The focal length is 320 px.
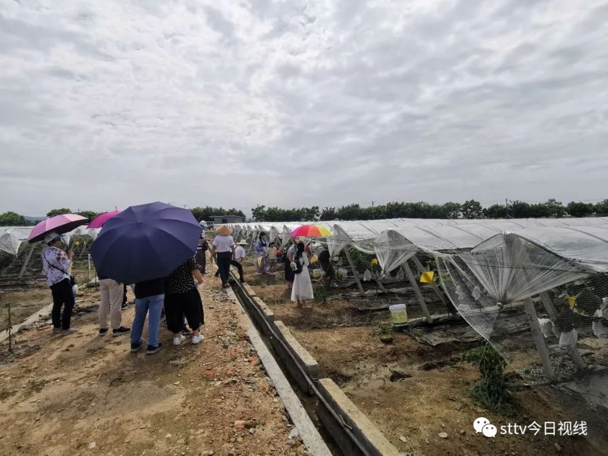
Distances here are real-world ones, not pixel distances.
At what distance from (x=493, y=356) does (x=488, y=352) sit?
0.20 feet

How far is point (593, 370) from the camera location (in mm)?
2719

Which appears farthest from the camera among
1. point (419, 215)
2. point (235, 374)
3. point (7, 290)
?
point (419, 215)

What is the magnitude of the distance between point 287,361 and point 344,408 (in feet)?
5.33

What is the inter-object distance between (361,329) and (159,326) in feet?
11.0

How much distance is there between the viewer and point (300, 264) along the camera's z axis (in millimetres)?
6594

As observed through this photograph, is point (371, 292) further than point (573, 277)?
Yes

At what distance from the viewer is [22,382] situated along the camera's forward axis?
3.57m

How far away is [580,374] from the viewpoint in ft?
9.18

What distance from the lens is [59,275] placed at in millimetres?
4473

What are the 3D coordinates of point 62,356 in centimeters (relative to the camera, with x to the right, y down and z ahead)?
(-318, 168, 414)

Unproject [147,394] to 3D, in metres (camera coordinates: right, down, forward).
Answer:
(-1.58, 1.68, 3.19)

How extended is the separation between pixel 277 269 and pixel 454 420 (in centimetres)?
964

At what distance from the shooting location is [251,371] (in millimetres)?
3768

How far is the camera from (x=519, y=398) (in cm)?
328

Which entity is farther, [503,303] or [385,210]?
[385,210]

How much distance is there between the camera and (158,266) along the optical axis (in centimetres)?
325

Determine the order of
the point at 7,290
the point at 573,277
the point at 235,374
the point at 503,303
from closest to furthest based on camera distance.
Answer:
the point at 573,277 < the point at 503,303 < the point at 235,374 < the point at 7,290

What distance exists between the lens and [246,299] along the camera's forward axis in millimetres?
7977

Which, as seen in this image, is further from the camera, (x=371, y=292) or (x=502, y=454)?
(x=371, y=292)

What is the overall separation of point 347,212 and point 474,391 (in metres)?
38.6

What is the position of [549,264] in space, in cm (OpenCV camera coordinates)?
(205, 31, 264)

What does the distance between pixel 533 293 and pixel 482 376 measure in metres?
1.25
